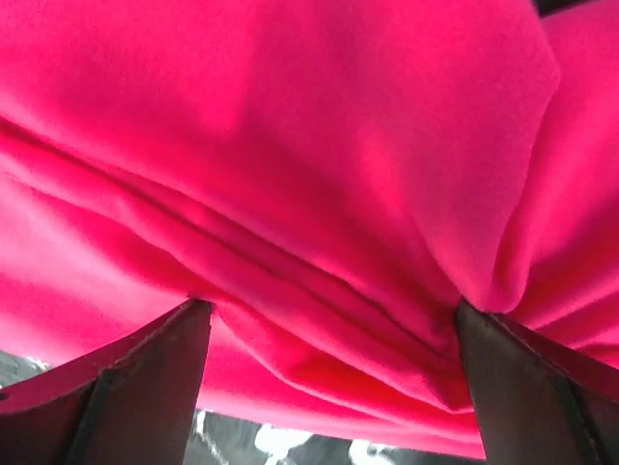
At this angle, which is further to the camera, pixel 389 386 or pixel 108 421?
pixel 389 386

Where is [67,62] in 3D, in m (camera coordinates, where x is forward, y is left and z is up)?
(0.112, 0.055, 0.038)

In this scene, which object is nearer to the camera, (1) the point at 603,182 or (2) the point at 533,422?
(2) the point at 533,422

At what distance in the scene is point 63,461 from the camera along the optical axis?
0.072 metres

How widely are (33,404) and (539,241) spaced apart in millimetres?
116

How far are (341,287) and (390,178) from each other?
1.29 inches

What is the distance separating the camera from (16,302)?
5.99 inches

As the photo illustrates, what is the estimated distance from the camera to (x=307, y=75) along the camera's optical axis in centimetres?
11.2

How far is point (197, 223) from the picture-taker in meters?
0.128

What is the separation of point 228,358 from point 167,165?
0.217ft

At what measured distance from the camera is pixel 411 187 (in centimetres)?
12.0

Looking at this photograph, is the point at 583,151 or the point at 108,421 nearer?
the point at 108,421

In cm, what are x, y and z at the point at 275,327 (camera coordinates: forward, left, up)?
(13.7, 1.0, -2.7)

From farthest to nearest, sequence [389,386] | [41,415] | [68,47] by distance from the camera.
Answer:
[389,386], [68,47], [41,415]

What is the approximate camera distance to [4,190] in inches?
5.25

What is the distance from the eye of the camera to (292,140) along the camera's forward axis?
119 mm

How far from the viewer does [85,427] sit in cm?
7.9

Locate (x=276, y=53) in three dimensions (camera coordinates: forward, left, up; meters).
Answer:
(0.110, 0.007, 0.040)

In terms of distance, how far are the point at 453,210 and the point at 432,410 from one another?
64mm

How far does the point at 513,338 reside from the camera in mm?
105

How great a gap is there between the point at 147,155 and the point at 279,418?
0.093 meters

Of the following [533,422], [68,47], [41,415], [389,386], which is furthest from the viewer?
[389,386]

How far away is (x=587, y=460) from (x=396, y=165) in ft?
0.242
